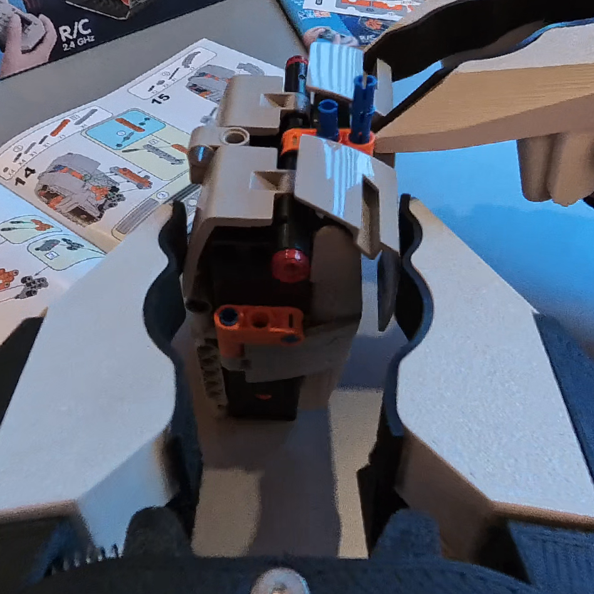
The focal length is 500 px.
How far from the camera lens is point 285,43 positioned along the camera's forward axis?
1.171 feet

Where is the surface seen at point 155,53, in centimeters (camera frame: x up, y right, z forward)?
(17.7, -10.0, 34.3)

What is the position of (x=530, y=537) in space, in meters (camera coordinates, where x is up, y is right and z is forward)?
(-0.027, 0.027, 0.062)

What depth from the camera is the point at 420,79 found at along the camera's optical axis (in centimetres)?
33.6

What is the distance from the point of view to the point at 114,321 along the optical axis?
9.2 centimetres

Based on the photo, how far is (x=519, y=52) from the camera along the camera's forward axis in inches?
4.57

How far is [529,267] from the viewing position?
0.245 meters

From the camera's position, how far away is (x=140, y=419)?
0.075 metres

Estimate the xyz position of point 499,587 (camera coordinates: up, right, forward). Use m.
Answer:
(-0.028, 0.021, 0.054)

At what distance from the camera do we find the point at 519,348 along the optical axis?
8.6 cm

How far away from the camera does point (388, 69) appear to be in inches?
5.47

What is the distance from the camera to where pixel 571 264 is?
247 mm
